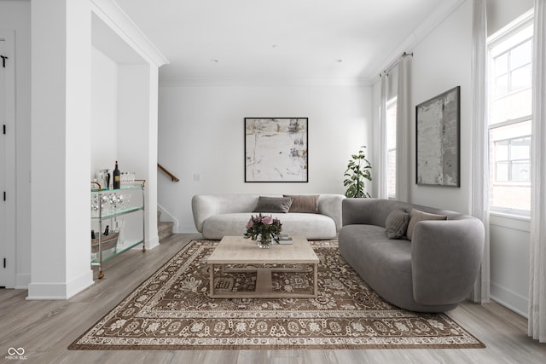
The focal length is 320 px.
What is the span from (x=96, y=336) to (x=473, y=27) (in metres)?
3.84

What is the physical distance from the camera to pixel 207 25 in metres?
3.91

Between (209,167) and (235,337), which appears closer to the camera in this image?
(235,337)

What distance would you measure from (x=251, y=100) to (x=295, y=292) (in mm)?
4262

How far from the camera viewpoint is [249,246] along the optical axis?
10.3 feet

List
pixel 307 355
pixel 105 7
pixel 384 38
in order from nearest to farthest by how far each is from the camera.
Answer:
pixel 307 355 < pixel 105 7 < pixel 384 38

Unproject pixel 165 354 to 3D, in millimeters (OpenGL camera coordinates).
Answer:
(-634, -1013, -1896)

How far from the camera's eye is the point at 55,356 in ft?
6.13

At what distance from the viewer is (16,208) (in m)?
3.02

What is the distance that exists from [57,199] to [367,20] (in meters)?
3.74

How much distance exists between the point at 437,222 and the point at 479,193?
817 mm

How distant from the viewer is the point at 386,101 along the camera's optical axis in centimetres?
523

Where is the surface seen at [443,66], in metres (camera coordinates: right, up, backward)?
(1.89, 1.29, -3.59)

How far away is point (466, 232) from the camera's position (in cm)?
228

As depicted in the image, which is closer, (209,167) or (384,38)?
(384,38)

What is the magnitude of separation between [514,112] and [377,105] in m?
3.40

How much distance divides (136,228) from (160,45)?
265cm

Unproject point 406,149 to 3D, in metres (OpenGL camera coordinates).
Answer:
(1.77, 0.43, -4.28)

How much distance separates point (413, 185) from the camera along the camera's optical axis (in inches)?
169

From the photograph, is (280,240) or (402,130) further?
(402,130)

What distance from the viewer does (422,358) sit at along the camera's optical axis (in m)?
1.85

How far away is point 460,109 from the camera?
3256 millimetres

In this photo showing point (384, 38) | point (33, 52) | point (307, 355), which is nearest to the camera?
point (307, 355)
